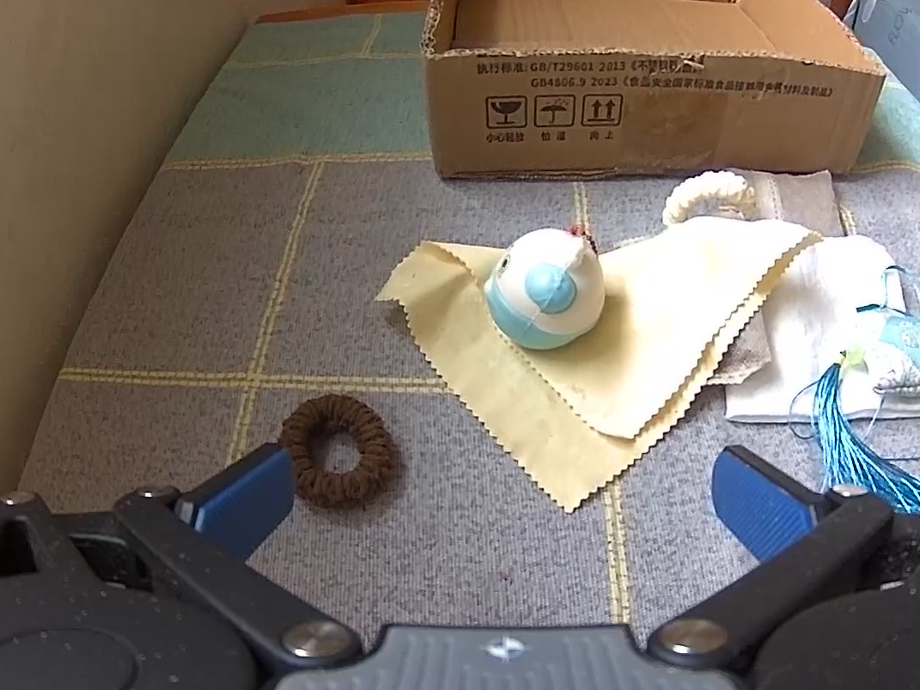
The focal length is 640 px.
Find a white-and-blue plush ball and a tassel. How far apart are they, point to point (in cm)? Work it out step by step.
White-and-blue plush ball: pixel (543, 293), depth ~ 23.1 cm
Tassel: pixel (848, 464), depth ~ 22.1 cm
Gap in the image plane ~ 13.9 cm
Depth gap = 23.1 - 22.1 = 1.0 cm
Total distance = sqrt(gap in the image plane**2 + depth gap**2) = sqrt(13.9**2 + 1.0**2) = 13.9 cm
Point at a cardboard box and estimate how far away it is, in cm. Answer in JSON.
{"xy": [715, 84], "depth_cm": 29.7}
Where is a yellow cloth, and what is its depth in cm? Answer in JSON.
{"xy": [576, 413], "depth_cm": 24.6}
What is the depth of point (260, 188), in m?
0.34
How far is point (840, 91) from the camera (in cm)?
29.9
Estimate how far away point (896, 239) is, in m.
0.32
